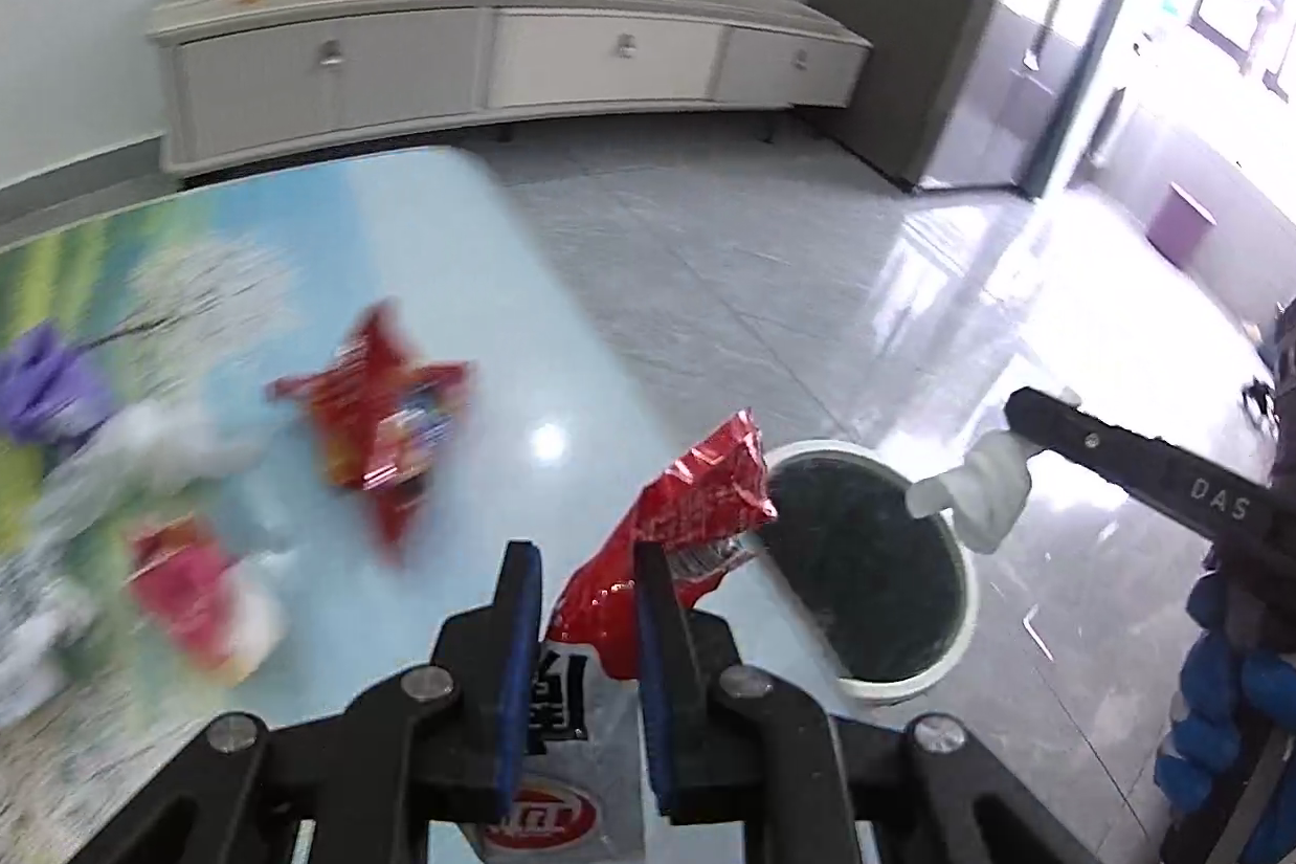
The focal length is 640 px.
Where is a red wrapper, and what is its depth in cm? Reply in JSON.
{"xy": [709, 496], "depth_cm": 11.8}
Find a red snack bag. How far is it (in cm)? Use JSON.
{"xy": [383, 411], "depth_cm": 20.4}
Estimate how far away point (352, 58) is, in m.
0.991
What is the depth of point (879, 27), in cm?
156.0
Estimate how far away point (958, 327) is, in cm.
127.7
